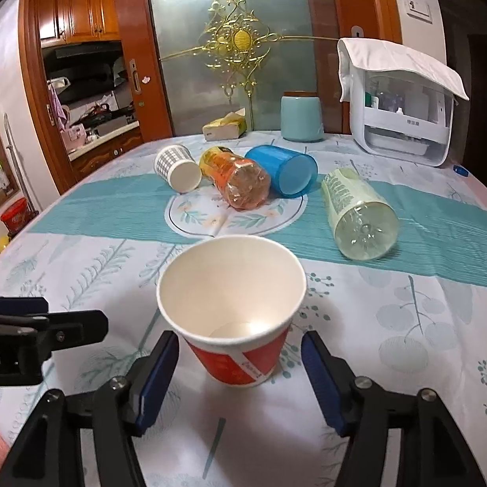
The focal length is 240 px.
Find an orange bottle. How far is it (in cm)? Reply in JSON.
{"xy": [239, 178], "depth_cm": 26.9}
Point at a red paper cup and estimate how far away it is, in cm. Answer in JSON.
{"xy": [233, 292], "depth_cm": 15.3}
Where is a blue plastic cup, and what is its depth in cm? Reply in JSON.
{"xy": [292, 170], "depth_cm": 29.1}
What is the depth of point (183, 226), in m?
0.29
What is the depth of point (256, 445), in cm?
11.6
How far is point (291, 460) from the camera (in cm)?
10.7
